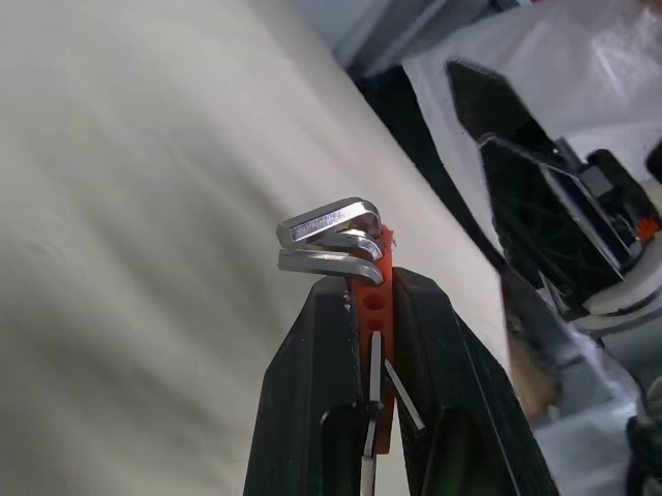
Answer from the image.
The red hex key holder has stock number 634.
Now determine: the surface at 469,109 or the block near 374,310, which is farther from the camera?
surface at 469,109
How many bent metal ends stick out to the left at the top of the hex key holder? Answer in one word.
Three
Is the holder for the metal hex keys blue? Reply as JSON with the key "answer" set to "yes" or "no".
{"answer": "no"}
How far is the surface at 467,378 from where the picture was taken in inches?
2.5
Determine whether the surface at 472,92 is located at a distance greater than 4in from the camera. True or false?
true
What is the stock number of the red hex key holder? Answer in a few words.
Stock number 634
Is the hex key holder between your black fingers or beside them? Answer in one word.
Between
How far is the surface at 123,227 from where the picture was taken in inches?
5.7
